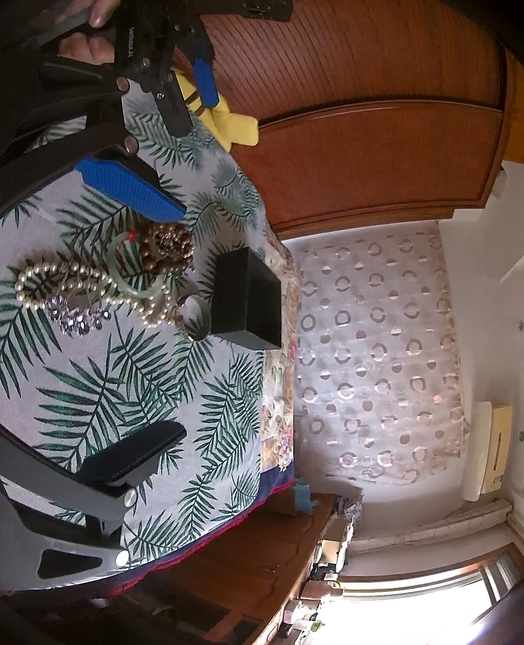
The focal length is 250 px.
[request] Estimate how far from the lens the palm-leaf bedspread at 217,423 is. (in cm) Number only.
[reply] 32.5
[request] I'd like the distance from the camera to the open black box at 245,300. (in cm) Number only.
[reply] 32.3
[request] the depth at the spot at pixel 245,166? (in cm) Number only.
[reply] 100.9
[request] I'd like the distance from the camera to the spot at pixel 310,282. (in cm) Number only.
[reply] 232.3
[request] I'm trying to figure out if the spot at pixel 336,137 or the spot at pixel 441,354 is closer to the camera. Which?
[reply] spot at pixel 336,137
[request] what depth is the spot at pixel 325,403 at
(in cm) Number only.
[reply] 201.5
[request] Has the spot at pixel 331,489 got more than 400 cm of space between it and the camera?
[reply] No
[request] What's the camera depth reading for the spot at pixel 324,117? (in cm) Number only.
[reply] 69.5
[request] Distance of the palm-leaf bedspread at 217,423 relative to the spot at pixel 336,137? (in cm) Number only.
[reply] 111.2
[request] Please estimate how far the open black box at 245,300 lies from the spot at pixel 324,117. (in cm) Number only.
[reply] 90.6
